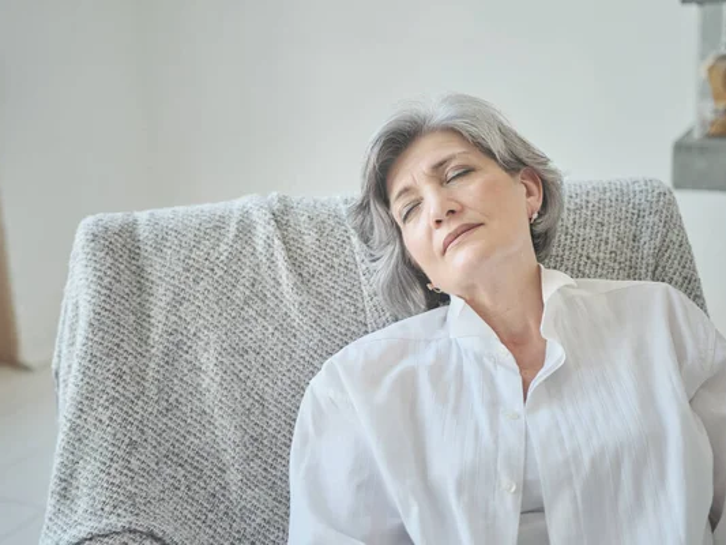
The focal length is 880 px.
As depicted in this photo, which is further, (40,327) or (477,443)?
(40,327)

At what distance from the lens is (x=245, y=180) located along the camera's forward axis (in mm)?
3352

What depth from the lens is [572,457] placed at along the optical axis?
1240 mm

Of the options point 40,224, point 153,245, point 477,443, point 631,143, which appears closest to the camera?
point 477,443

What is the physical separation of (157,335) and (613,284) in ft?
2.46

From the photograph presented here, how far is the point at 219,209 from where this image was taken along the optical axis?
158 cm

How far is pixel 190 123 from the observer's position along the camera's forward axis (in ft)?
11.1

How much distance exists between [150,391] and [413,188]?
0.53 m

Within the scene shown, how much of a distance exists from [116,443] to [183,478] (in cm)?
12

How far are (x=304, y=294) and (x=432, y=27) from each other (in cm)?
158

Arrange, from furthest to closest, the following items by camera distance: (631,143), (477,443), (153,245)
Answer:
(631,143) → (153,245) → (477,443)

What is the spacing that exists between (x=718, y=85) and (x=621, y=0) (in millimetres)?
527

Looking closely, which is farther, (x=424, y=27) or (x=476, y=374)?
(x=424, y=27)

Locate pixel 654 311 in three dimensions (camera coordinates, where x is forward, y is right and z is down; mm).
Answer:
(1370, 456, 61)

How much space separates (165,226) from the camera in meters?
1.52

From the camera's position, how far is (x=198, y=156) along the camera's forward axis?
342 cm

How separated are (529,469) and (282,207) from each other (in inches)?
25.4

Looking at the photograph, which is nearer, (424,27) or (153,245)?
(153,245)

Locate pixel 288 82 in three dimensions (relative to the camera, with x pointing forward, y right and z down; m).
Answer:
(3.13, -0.27, -0.68)

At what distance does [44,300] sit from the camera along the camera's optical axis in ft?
10.7

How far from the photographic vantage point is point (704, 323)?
136 centimetres

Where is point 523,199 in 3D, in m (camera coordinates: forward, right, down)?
(1.41, 0.26, -0.12)

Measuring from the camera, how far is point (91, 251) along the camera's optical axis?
4.78 ft
